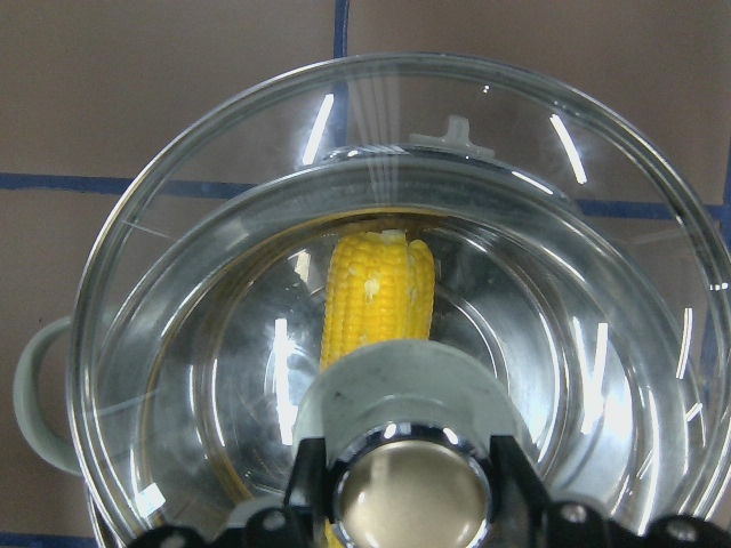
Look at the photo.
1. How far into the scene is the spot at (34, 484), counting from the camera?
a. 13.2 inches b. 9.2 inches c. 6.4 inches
a
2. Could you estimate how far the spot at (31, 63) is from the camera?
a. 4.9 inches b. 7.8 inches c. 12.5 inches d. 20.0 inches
c
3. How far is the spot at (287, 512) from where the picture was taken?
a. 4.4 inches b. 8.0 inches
a
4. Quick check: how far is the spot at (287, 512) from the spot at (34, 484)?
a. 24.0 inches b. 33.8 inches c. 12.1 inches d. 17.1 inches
c
